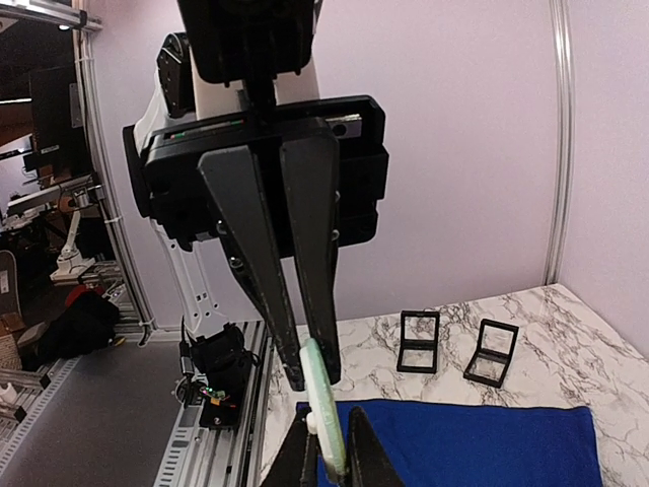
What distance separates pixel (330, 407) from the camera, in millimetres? 75 millimetres
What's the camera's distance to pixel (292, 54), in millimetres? 89 millimetres
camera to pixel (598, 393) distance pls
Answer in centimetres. 41 centimetres
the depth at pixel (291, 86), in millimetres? 129 millimetres
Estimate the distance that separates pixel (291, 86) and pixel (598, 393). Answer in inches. 25 inches
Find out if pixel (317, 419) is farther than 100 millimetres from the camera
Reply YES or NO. NO
